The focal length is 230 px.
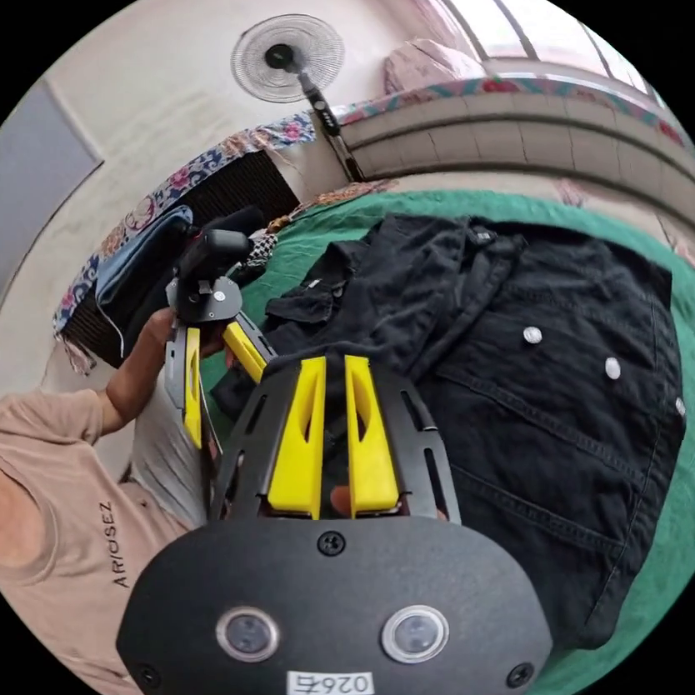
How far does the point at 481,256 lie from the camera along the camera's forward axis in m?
0.301

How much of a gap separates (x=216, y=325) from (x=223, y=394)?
0.155 metres

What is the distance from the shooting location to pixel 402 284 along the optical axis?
0.339 m

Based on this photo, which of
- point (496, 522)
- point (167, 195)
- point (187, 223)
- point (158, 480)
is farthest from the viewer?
point (167, 195)

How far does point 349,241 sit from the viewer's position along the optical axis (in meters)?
0.481

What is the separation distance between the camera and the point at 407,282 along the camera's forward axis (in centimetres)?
33.7

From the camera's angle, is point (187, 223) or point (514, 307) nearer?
point (514, 307)

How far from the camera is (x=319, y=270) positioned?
1.613 feet

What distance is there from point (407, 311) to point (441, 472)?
0.830 feet

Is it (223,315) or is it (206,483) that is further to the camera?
(206,483)

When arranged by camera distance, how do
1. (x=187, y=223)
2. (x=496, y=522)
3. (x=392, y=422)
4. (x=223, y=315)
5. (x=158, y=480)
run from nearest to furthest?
(x=392, y=422) → (x=496, y=522) → (x=223, y=315) → (x=158, y=480) → (x=187, y=223)

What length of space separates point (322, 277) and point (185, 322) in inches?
12.56

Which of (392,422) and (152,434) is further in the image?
(152,434)

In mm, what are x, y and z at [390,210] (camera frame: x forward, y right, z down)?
(582, 119, -375)

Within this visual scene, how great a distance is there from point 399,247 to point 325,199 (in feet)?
2.216

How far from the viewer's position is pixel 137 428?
0.341 metres

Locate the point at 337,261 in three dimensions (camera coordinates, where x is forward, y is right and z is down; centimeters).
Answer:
(46.6, -1.9, -17.7)

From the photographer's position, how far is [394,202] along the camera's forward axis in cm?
59.4

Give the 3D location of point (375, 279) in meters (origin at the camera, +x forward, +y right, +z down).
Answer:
(0.370, 0.045, -0.109)

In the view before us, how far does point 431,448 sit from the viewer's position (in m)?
0.071

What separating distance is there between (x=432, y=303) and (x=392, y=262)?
0.139 meters

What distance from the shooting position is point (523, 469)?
5.79 inches

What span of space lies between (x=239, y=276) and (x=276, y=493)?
0.776 metres
